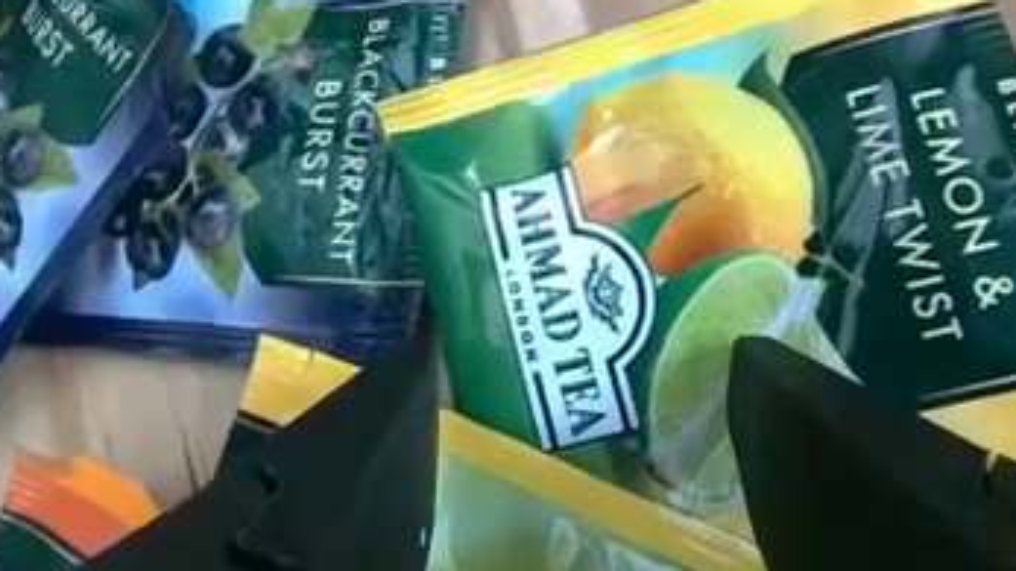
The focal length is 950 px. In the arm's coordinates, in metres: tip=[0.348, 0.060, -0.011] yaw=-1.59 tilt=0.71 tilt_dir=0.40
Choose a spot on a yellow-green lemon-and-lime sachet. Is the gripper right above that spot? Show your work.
Yellow-green lemon-and-lime sachet: pixel (789, 241)
Where the gripper would land: (605, 373)
Offset right in the image: about 0.022 m
Offset up in the image: about 0.012 m
Image right, in the arm's axes = (cos(yaw), sin(yaw)) = (cos(-1.59), sin(-1.59)) = (-0.019, -1.000)
Image up, in the arm's axes = (-sin(yaw), cos(yaw)) = (1.000, -0.019)
Move = offset right * image right + offset up * image up = 0.022 * (-0.019, -1.000) + 0.012 * (1.000, -0.019) = (0.012, -0.022) m
Goal = tip + move = (0.348, 0.060) + (0.012, -0.022) = (0.360, 0.038) m
Length of the move = sqrt(0.012^2 + (-0.022)^2) = 0.025 m
Lined up (within 0.02 m)? 0.025 >= 0.02, so no
